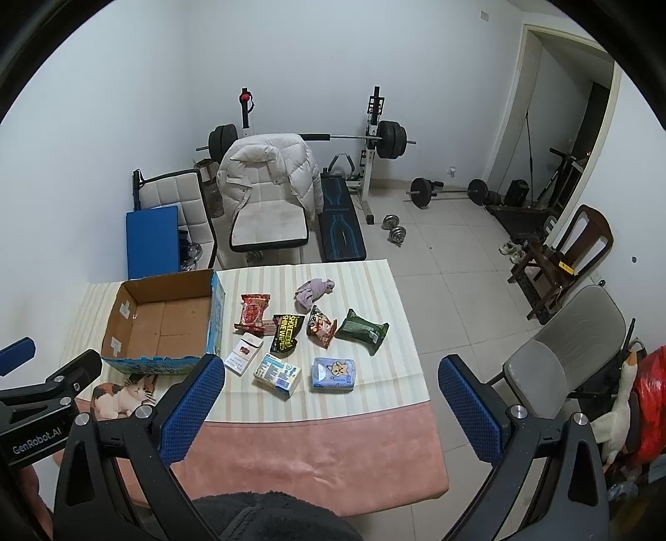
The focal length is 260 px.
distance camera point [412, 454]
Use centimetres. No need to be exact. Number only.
42
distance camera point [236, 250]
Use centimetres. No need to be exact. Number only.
117
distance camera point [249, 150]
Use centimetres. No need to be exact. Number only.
112
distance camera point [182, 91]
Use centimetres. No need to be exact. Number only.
126
